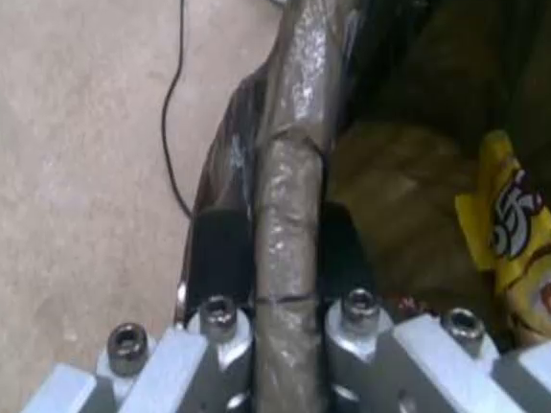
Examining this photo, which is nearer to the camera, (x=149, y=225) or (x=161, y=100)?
(x=149, y=225)

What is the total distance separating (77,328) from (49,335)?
39 millimetres

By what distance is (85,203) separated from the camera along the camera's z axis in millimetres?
739

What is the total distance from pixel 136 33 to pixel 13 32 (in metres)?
0.308

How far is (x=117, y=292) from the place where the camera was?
65.4cm

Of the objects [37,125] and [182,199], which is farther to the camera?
[37,125]

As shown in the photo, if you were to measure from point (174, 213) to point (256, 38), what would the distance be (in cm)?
34.8

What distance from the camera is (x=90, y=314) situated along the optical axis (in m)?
0.639

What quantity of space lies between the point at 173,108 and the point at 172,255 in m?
0.248

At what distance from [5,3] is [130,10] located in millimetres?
347

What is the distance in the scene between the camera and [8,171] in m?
0.785

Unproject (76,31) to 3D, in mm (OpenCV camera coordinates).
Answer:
(-441, -292, 987)

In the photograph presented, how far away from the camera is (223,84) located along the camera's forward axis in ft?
2.816

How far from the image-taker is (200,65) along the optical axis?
0.895 m

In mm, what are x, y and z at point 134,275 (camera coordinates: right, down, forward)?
(-204, 76, 667)

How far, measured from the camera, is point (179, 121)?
82.1 cm

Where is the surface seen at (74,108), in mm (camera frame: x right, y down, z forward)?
(-385, -140, 857)

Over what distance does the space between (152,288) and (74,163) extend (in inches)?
10.40

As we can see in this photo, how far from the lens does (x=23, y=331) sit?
63.0 cm

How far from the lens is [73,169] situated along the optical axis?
2.555 ft
